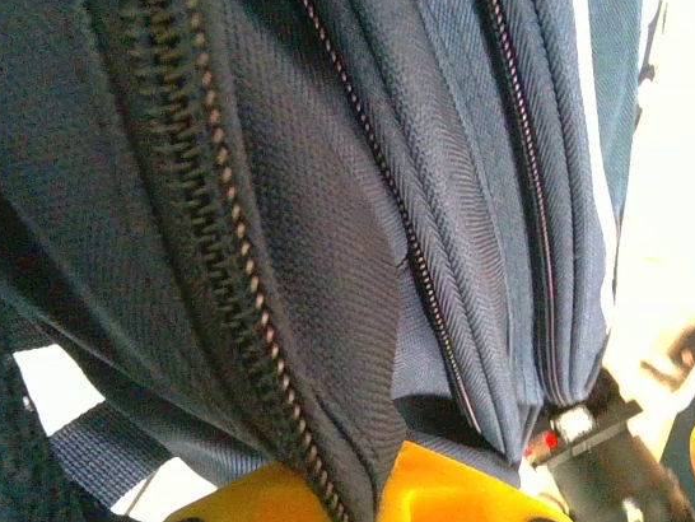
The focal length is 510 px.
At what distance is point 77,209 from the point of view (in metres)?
0.066

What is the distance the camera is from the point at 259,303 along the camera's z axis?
0.205 feet

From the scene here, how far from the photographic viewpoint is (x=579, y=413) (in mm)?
267

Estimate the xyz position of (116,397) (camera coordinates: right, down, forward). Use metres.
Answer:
(-0.044, 0.026, 0.095)

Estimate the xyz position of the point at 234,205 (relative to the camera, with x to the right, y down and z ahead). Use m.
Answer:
(-0.014, -0.007, 0.061)

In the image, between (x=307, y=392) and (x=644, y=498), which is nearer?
(x=307, y=392)

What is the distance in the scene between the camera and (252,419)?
0.228ft

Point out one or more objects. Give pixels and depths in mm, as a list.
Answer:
- dark zipper (220, 265): 62 mm

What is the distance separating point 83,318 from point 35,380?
12.3 cm

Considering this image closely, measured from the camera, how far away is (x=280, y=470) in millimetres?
75

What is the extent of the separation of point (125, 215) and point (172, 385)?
0.026m

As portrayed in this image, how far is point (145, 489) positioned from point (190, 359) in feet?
0.586

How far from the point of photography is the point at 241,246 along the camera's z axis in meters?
0.062

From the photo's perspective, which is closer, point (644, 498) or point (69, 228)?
point (69, 228)

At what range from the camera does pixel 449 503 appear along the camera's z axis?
2.71 inches

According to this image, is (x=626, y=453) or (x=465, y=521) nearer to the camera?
(x=465, y=521)

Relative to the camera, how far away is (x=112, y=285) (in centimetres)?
7.0

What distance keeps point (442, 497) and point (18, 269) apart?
70mm
